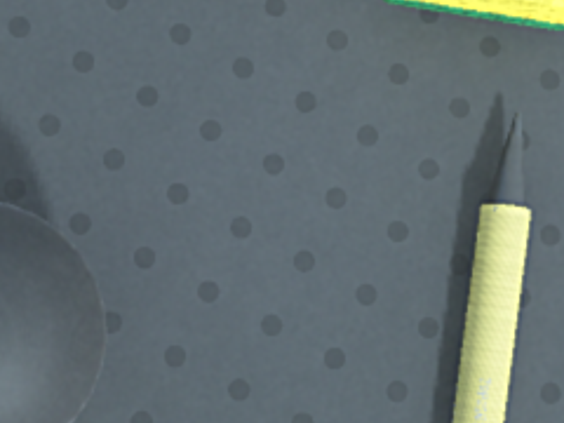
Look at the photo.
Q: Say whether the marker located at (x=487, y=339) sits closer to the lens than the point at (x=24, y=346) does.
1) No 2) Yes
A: 1
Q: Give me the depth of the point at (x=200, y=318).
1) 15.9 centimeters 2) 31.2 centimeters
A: 2
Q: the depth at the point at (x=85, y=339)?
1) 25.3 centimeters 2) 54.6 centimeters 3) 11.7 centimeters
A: 1
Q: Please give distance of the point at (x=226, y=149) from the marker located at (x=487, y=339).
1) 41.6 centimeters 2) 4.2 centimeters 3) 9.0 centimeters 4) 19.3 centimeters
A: 3
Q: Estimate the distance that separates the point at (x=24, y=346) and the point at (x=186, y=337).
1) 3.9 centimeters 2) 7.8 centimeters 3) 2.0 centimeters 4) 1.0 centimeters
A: 2
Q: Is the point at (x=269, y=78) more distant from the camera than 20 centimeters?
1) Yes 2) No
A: 1
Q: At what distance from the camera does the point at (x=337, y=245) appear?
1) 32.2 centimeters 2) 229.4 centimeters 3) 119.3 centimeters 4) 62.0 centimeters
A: 1
